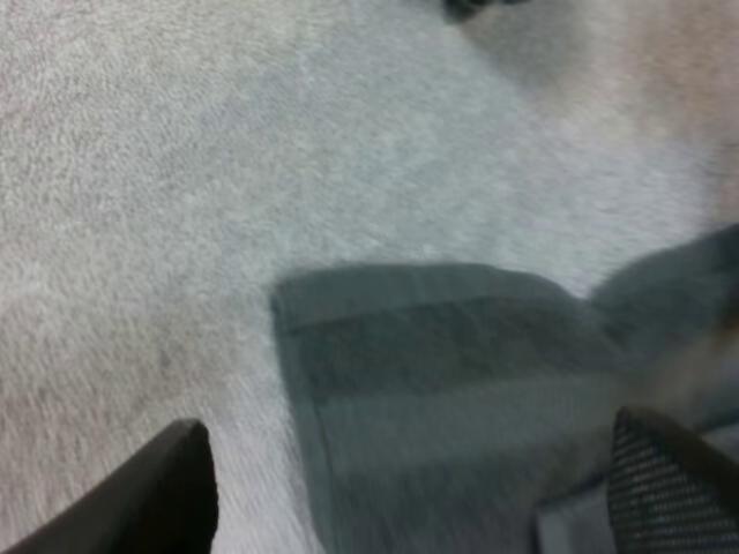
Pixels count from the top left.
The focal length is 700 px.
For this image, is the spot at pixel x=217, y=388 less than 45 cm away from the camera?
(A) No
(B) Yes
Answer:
B
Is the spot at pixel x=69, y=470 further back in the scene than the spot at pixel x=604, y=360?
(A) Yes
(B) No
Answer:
B
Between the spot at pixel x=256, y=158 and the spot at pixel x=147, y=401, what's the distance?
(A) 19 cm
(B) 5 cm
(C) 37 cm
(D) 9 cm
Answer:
D
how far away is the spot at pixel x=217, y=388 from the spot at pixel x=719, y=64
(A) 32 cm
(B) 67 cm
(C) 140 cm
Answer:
A
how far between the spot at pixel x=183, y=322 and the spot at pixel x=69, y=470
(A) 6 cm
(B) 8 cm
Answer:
A
